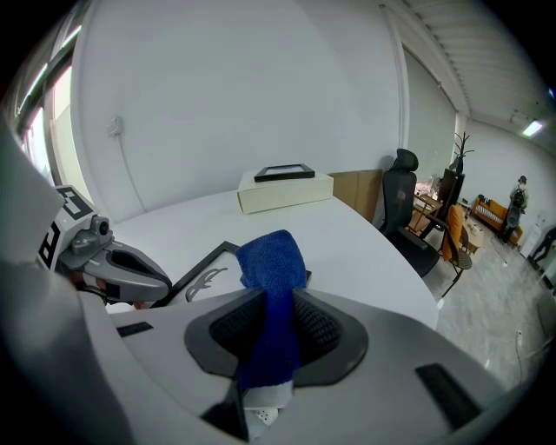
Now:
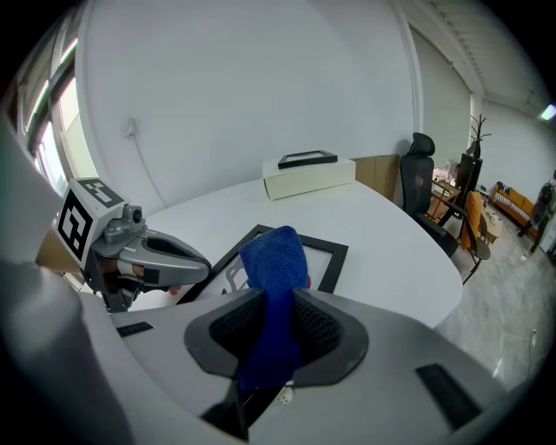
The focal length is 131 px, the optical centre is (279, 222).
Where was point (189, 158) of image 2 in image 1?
[170, 164]
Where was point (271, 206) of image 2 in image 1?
[244, 220]
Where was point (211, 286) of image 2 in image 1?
[170, 306]
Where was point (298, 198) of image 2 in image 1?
[272, 213]
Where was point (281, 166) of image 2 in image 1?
[257, 179]
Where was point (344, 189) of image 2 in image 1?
[321, 205]
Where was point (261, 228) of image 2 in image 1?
[227, 245]
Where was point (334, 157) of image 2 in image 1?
[312, 173]
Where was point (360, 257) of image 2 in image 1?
[328, 283]
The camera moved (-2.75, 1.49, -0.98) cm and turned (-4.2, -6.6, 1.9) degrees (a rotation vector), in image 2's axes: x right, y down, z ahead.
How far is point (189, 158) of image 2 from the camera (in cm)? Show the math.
In image 1: (170, 164)
Lens distortion: too large to triangulate
Depth: about 51.8 cm
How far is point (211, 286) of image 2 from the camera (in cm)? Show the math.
In image 1: (170, 306)
Lens distortion: too large to triangulate
Depth: about 14.8 cm
